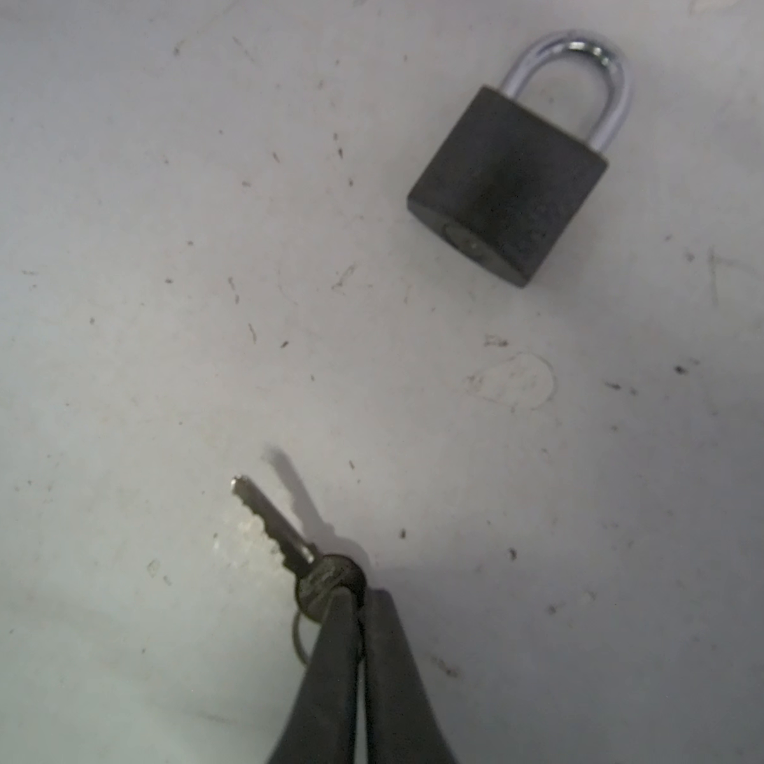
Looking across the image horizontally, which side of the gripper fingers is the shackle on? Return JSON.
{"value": "right"}

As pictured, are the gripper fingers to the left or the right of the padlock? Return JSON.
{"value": "left"}

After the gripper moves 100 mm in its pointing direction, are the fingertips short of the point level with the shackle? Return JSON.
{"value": false}

